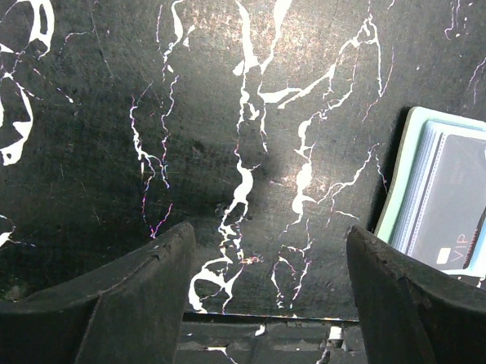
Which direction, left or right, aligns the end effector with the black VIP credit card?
right
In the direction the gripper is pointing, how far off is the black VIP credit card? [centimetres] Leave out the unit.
6.0
